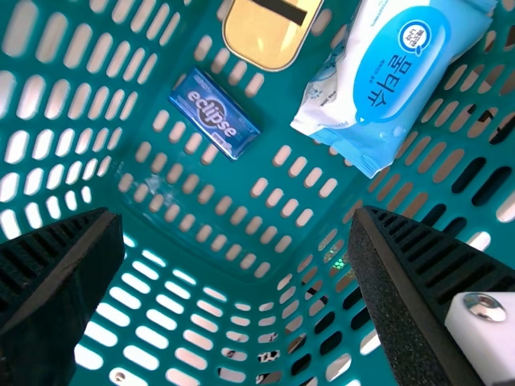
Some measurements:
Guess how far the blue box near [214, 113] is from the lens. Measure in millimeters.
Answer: Around 263 mm.
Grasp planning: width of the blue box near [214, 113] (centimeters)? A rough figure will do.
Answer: That'd be about 4 cm.
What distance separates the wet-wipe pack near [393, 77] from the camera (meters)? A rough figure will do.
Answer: I'd say 0.22 m.
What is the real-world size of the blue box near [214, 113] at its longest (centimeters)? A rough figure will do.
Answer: Best guess, 7 cm.
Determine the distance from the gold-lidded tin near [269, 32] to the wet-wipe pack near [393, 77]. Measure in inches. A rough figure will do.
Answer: About 4 in apart.
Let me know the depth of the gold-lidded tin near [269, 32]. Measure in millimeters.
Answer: Looks like 217 mm.
